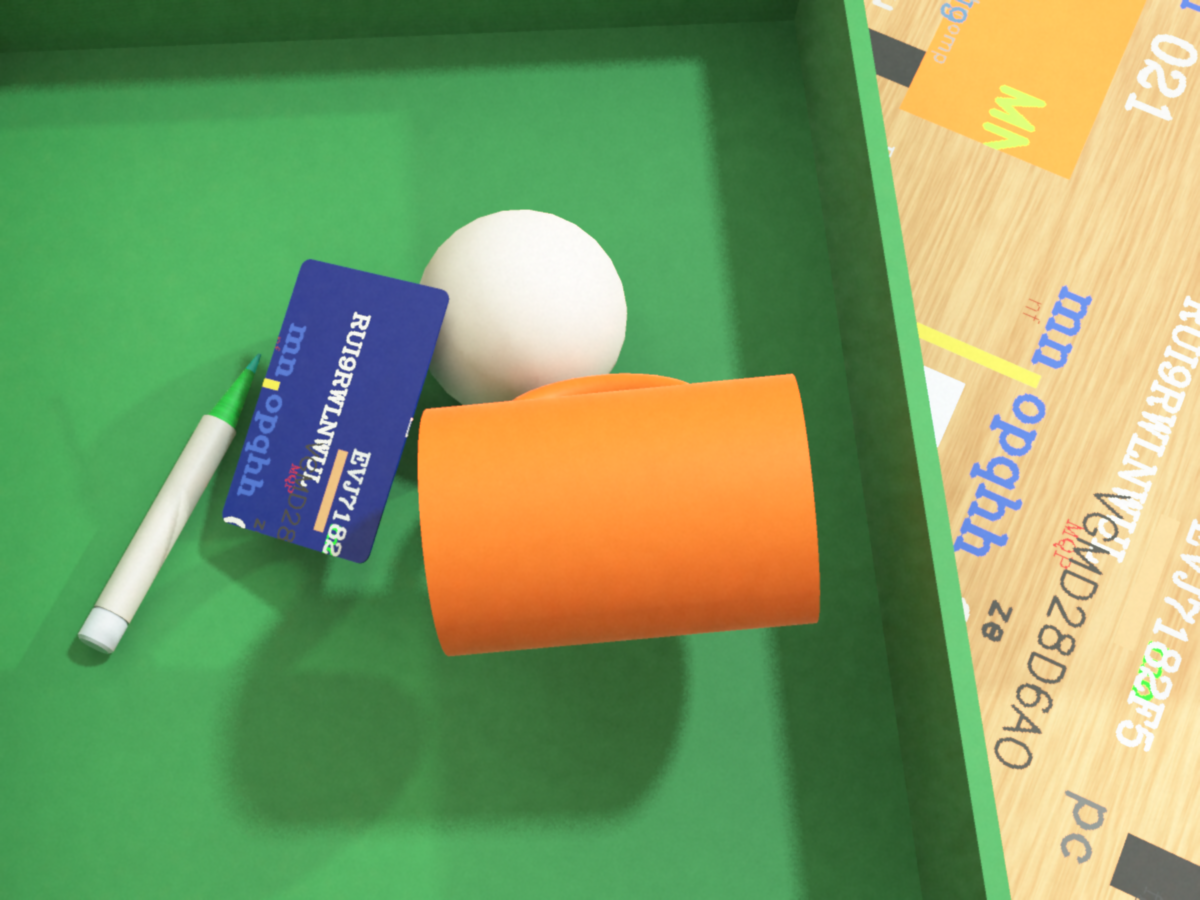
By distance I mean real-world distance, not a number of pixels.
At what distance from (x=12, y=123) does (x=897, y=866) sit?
0.388 meters

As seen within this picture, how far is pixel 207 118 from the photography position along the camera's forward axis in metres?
0.623

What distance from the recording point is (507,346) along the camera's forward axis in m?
0.531

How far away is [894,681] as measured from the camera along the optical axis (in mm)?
551

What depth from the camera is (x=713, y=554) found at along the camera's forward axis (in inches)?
17.76

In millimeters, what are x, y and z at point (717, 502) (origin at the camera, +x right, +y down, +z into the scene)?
(30, 13, 449)

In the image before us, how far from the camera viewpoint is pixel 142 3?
2.001 feet

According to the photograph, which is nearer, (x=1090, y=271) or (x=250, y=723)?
(x=250, y=723)

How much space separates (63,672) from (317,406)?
113 millimetres

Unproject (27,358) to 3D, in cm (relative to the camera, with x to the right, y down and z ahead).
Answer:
(-18.8, -3.0, 58.5)

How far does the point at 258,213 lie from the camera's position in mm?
609

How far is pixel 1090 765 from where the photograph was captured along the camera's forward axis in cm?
55.2

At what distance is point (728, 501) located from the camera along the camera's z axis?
17.68 inches

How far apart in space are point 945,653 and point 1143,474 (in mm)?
141

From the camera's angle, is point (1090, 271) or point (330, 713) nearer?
point (330, 713)

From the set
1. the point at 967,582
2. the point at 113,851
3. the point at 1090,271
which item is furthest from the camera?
the point at 1090,271

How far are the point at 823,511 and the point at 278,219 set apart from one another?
0.689ft

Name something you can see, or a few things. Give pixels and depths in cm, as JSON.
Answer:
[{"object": "marker", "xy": [166, 518], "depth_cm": 55.4}, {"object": "mug", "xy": [618, 513], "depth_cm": 45.0}]
